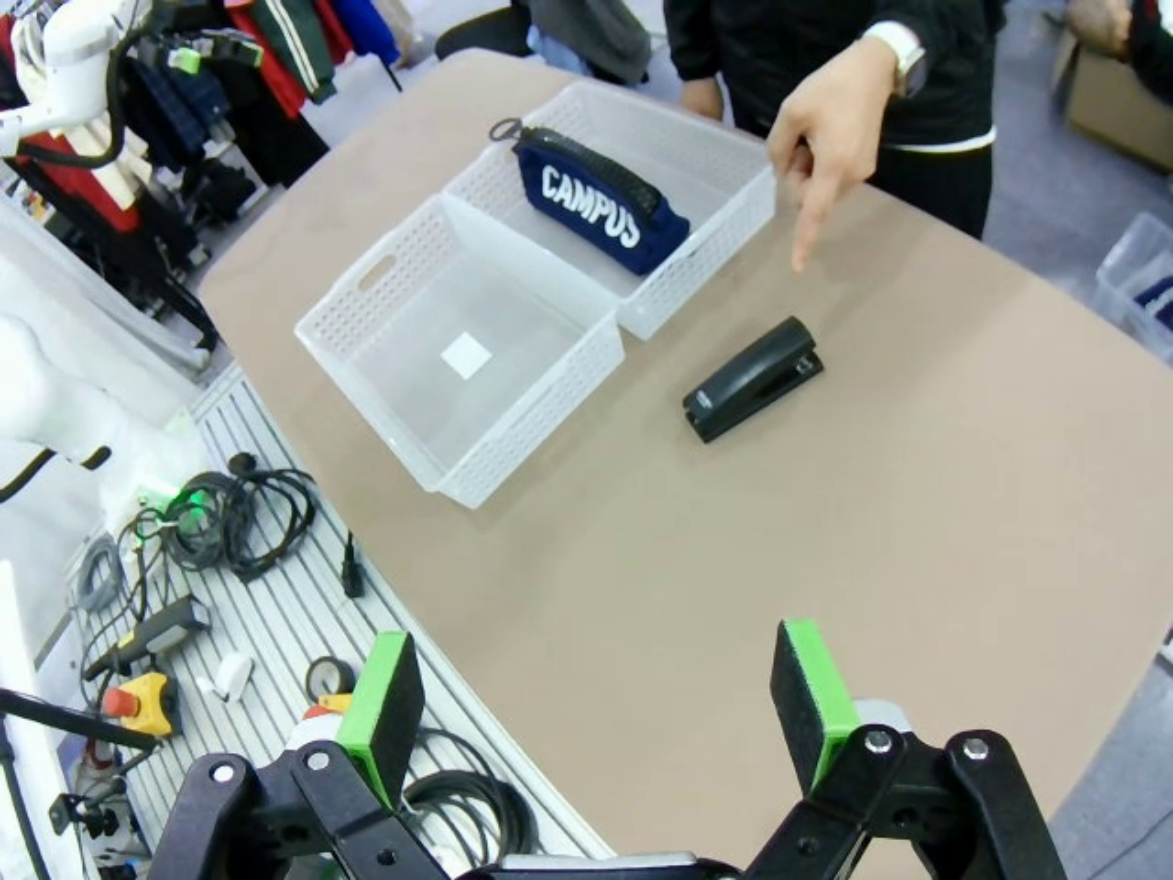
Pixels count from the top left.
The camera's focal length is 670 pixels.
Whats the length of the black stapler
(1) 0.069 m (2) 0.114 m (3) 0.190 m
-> 2
